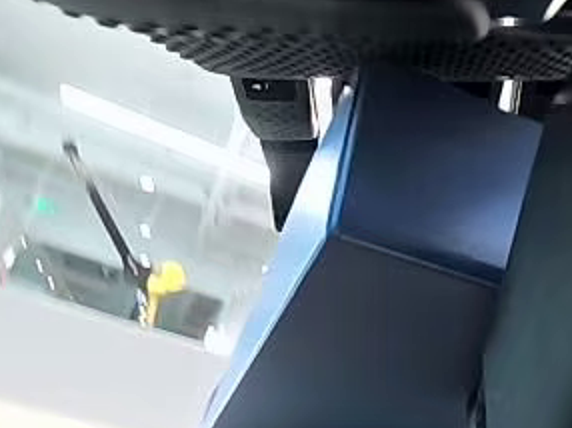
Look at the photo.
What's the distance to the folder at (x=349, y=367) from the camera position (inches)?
3.8 inches
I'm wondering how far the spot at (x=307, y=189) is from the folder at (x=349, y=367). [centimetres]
3.1 centimetres
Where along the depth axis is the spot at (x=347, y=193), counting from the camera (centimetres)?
8.0 centimetres
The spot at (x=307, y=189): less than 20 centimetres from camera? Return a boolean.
true
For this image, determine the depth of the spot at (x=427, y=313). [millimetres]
84 millimetres
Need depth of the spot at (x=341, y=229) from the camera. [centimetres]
7.9 centimetres
